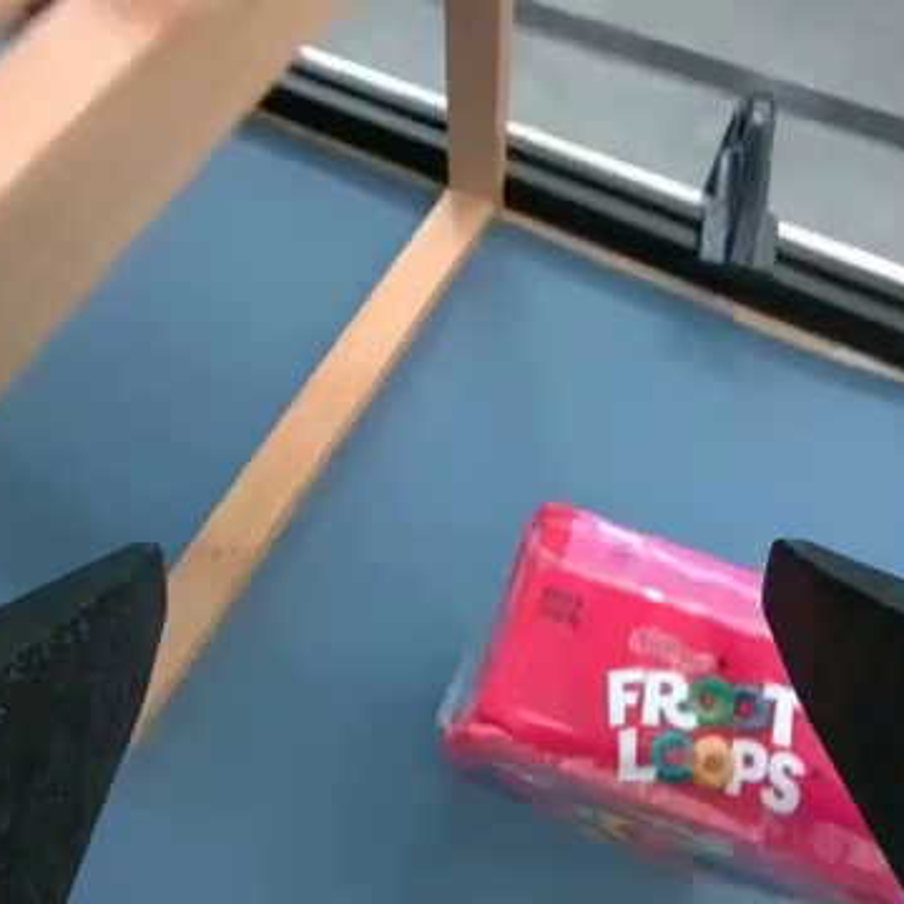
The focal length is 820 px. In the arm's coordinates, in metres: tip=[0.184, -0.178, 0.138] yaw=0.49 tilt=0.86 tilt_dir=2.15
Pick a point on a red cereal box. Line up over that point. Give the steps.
Red cereal box: at (621, 711)
Going straight down, the gripper lands at: (485, 641)
Offset right in the image ≈ 0.020 m
Offset up in the image ≈ -0.012 m
Image right, in the arm's axes = (cos(yaw), sin(yaw)) = (cos(0.49), sin(0.49)) = (0.882, 0.471)
Image up, in the arm's axes = (-sin(yaw), cos(yaw)) = (-0.471, 0.882)
Move = offset right × image right + offset up × image up = 0.020 × (0.882, 0.471) + (-0.012) × (-0.471, 0.882) = (0.023, -0.001) m
Target = tip + move = (0.184, -0.178) + (0.023, -0.001) = (0.207, -0.179) m
Length of the move = √(0.023² + (-0.001)²) = 0.023 m
Lined up before moving (within 0.02 m)? 0.023 ≥ 0.02, so no
